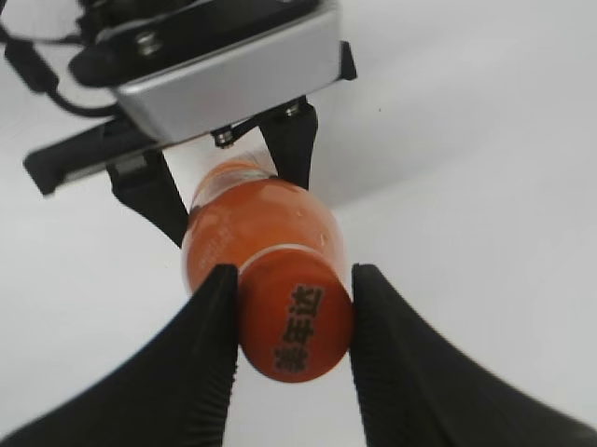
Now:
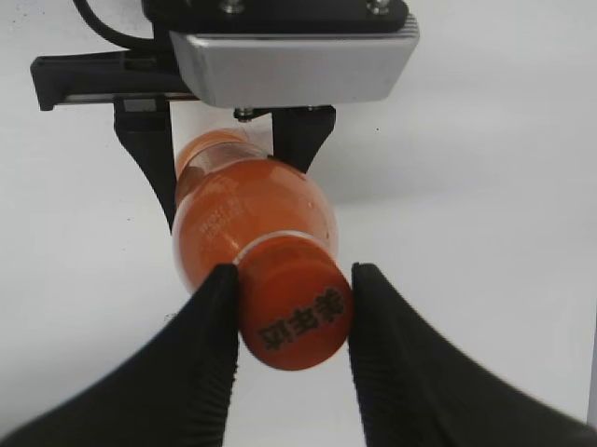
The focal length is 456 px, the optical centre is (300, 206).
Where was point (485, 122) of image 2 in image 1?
[489, 61]
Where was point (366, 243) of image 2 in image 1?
[404, 221]
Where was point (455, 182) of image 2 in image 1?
[477, 131]
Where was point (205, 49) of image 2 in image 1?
[139, 94]
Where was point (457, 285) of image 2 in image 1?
[514, 234]
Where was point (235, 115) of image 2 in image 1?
[217, 144]
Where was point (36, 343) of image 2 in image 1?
hidden
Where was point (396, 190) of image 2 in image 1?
[419, 159]
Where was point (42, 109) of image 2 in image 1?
[44, 194]
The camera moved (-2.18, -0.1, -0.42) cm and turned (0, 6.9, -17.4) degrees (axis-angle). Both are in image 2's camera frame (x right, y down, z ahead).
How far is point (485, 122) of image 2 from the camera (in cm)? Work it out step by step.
Same point in image 1: (489, 61)
Lens distortion: small
Corrected for the turn = (489, 61) rotated by (0, -6.9, 17.4) degrees = (461, 120)
Shift in x = 461 - 485 = -24 px
Pixels from centre = 461 - 300 = 161 px
Depth = (focal length * move right - pixels from centre * move ahead) / shift = (456 * (-2.18) - 161 * (-0.42)) / (-24) = (-994.08 - (-67.62)) / (-24) = -926.46 / (-24) = 38.6 cm
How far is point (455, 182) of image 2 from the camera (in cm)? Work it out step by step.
Same point in image 1: (477, 131)
Lens distortion: small
Corrected for the turn = (477, 131) rotated by (0, -6.9, 17.4) degrees = (431, 180)
Shift in x = 431 - 455 = -24 px
Pixels from centre = 431 - 300 = 131 px
Depth = (focal length * move right - pixels from centre * move ahead) / shift = (456 * (-2.18) - 131 * (-0.42)) / (-24) = (-994.08 - (-55.02)) / (-24) = -939.06 / (-24) = 39.1 cm
